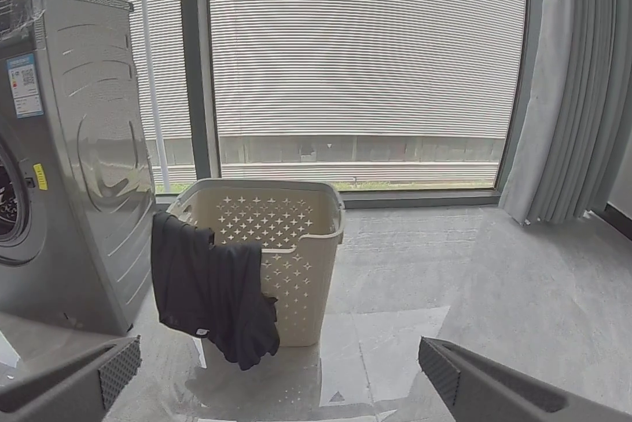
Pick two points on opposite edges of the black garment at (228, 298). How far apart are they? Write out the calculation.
Real size ≈ 26.8 cm
Opposite edges: (151, 273), (276, 314)
Size in the image = sqrt((276 - 151)^2 + (314 - 273)^2) = 132 px
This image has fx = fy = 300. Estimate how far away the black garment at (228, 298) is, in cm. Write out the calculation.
Depth = focal length * real size / size in the image = 300 * 26.8 / 132 = 60.9 cm
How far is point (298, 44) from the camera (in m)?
1.12
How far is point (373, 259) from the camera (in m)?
1.01
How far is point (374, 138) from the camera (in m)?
1.30
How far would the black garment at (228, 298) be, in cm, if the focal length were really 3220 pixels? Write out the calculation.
Depth = focal length * real size / size in the image = 3220 * 26.8 / 132 = 653.8 cm
